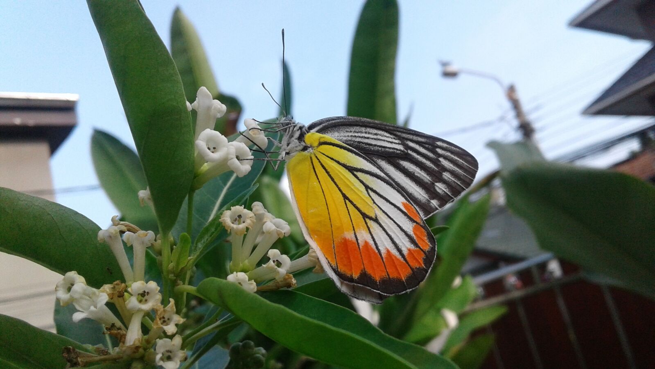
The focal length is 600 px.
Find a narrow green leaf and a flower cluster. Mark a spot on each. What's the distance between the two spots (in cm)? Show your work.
Narrow green leaf: pixel (319, 327), depth ~ 10.7 cm
Flower cluster: pixel (128, 301), depth ~ 12.2 cm
Difference in the image plane ~ 3.9 cm
Depth difference = 12.2 - 10.7 = 1.5 cm
Straight-line distance = sqrt(difference in the image plane**2 + depth difference**2) = sqrt(3.9**2 + 1.5**2) = 4.2 cm
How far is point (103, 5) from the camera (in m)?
0.120
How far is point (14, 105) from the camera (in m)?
0.148
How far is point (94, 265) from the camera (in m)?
0.134
